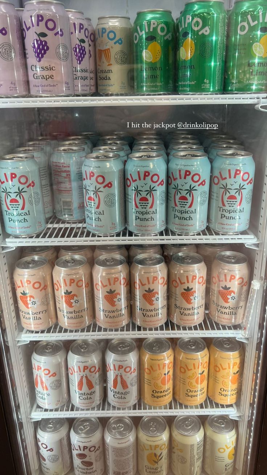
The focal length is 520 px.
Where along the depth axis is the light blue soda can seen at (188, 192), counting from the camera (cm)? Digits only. 75.3
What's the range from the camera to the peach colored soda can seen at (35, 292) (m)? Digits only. 0.816
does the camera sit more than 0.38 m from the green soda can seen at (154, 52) yes
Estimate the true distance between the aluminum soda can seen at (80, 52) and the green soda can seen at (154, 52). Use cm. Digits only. 11.4
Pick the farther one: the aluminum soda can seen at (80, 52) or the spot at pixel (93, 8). spot at pixel (93, 8)
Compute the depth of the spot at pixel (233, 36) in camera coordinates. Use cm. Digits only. 73.5
